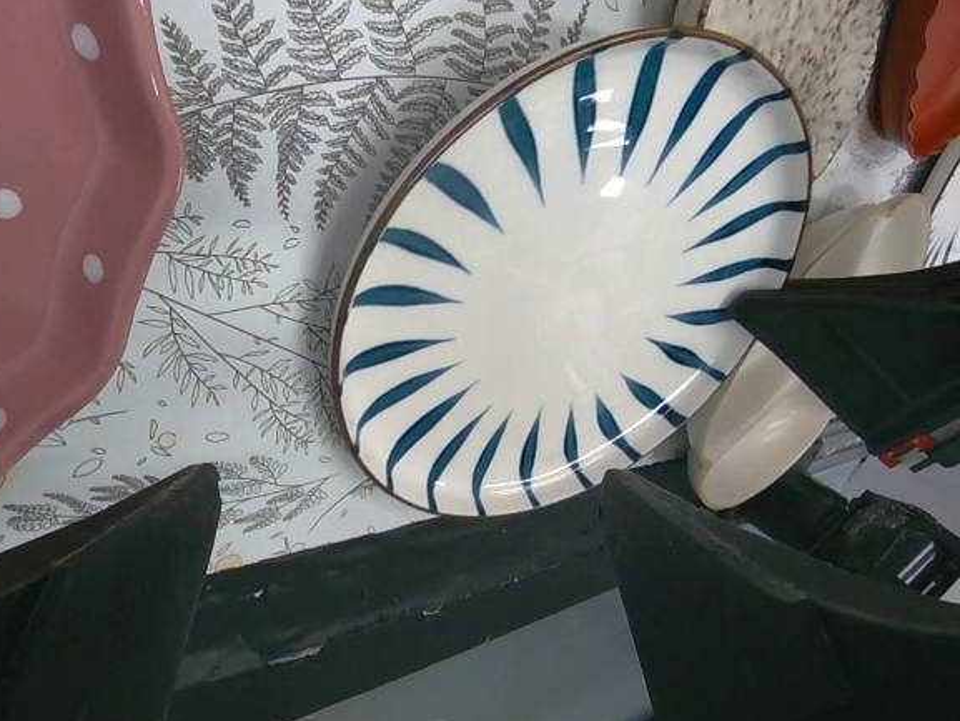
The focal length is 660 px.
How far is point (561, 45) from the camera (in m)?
0.212
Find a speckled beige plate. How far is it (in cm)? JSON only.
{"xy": [821, 37], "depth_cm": 28.0}
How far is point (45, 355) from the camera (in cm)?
15.4
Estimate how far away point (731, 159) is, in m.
0.238
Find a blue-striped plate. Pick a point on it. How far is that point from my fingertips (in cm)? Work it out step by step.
Where the fingertips would meet: at (408, 480), depth ≈ 14.9 cm
Blue-striped plate: at (533, 327), depth ≈ 26.2 cm
Ahead = object depth − fingertip depth = 26.2 − 14.9 = 11.3 cm
Right of the fingertips ≈ 4.9 cm
Down from the fingertips ≈ -4.7 cm
Total distance = √(ahead² + right² + down²) = √(11.3² + 4.9² + (-4.7)²) = 13.2 cm
